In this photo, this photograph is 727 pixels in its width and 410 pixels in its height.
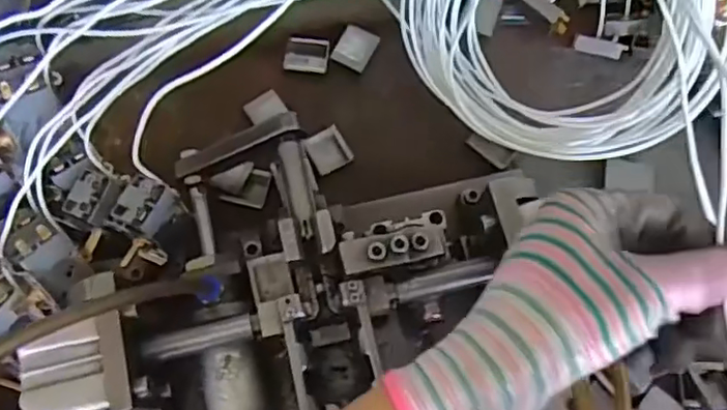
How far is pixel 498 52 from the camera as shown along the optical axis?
1.531ft

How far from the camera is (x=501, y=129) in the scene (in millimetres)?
409

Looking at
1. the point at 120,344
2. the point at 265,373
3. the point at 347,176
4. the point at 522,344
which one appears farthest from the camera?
the point at 347,176

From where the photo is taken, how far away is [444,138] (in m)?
0.45

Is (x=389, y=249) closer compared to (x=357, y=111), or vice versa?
(x=389, y=249)

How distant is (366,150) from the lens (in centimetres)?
44.7

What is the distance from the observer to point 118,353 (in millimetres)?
317

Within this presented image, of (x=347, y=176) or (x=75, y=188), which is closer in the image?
(x=75, y=188)

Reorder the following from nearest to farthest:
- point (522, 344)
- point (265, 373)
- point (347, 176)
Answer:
point (522, 344) → point (265, 373) → point (347, 176)

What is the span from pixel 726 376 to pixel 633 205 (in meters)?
0.21

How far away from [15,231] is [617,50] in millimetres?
405

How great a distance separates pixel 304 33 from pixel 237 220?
0.14m

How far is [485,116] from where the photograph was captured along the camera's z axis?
0.41 m

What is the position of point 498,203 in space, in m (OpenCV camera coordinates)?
(0.072, -0.001, 0.343)

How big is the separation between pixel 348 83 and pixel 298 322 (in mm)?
189

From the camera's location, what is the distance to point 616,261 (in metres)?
0.24

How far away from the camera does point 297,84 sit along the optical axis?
1.508ft

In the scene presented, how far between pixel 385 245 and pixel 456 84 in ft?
0.45

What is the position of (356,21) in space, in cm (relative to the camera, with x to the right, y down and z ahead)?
(-0.5, -13.4, 47.0)

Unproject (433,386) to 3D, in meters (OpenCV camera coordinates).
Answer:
(0.025, 0.065, 0.230)

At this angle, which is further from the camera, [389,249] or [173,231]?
[173,231]

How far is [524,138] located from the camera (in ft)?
1.33

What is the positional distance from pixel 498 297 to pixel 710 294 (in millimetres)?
80
